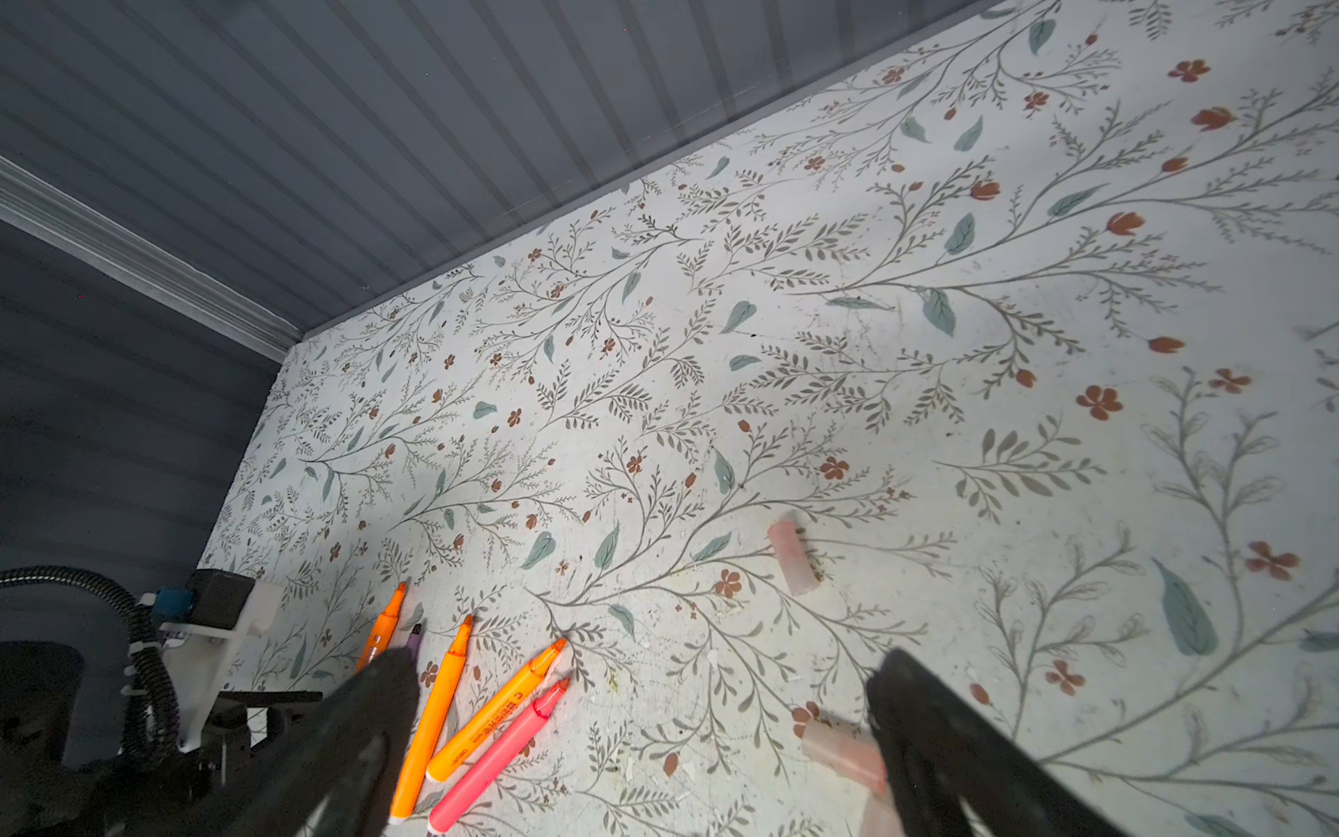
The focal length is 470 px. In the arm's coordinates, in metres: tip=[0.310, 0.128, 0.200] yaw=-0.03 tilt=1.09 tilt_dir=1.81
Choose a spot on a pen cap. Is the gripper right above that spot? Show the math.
Pen cap: at (853, 757)
Spot straight below the gripper: (812, 702)
Gap right in the image ≈ 0.015 m
Gap up in the image ≈ -0.021 m
Image right, in the arm's axes = (cos(yaw), sin(yaw)) = (cos(-0.03), sin(-0.03)) = (1.000, -0.030)
Image up, in the arm's axes = (-sin(yaw), cos(yaw)) = (0.030, 1.000)
Move = gap right * image right + gap up * image up = 0.015 * (1.000, -0.030) + (-0.021) * (0.030, 1.000) = (0.014, -0.021) m
New position = tip + move = (0.310, 0.128) + (0.014, -0.021) = (0.324, 0.107) m
Length of the move = sqrt(0.014^2 + (-0.021)^2) = 0.025 m
Lined up (within 0.02 m)? 0.025 >= 0.02, so no
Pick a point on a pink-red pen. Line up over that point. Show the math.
Pink-red pen: at (532, 719)
Spot straight below the gripper: (812, 702)
Gap right in the image ≈ -0.167 m
Gap up in the image ≈ -0.005 m
Image right, in the arm's axes = (cos(yaw), sin(yaw)) = (cos(-0.03), sin(-0.03)) = (1.000, -0.030)
Image up, in the arm's axes = (-sin(yaw), cos(yaw)) = (0.030, 1.000)
Move = gap right * image right + gap up * image up = -0.167 * (1.000, -0.030) + (-0.005) * (0.030, 1.000) = (-0.167, 0.000) m
New position = tip + move = (0.310, 0.128) + (-0.167, 0.000) = (0.143, 0.128) m
Length of the move = sqrt((-0.167)^2 + 0.000^2) = 0.167 m
Lined up to begin with (within 0.02 m)? 0.167 >= 0.02, so no
